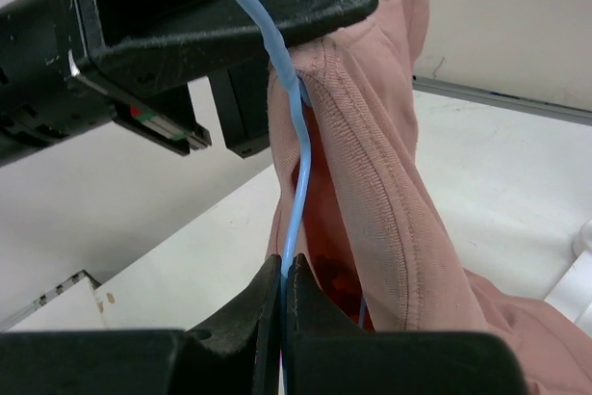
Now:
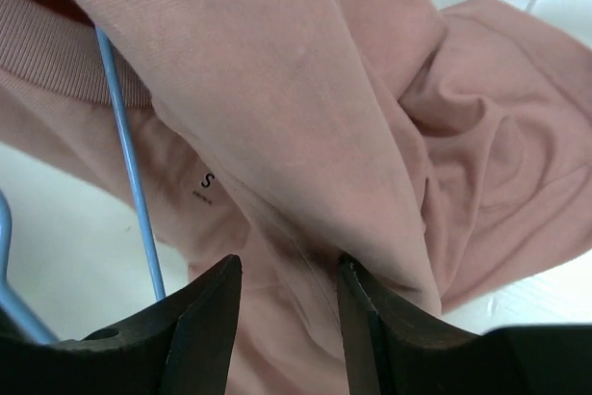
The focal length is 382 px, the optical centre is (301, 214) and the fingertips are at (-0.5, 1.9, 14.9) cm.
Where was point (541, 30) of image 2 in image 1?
[585, 341]
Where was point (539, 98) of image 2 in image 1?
[584, 394]
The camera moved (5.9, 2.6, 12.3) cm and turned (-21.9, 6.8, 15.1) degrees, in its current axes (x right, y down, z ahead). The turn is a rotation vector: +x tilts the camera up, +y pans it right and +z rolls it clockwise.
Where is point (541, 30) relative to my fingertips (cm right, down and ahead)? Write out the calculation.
Same point in image 1: (585, 341)
Lens distortion: small
Corrected for the turn = (585, 341) rotated by (21.9, -6.8, -15.1) degrees = (519, 123)
Shift in y = 123 - 30 = 93 px
Pixels from centre = 123 - 214 = -91 px
Depth = (focal length · move down - pixels from centre · move ahead) / shift = (382 · 2.6 - (-91) · 12.3) / 93 = (993.2 - (-1119.3)) / 93 = 2112.5 / 93 = 22.7 cm
Right of the camera ≈ 14.5 cm
Down from the camera ≈ -11.1 cm
From the fingertips = (right, down, depth) - fingertips = (14.5, -11.1, 22.7) - (-0.5, 1.9, 14.9) = (15.0, -13.0, 7.8) cm
Would the fingertips close on that exact spot? no
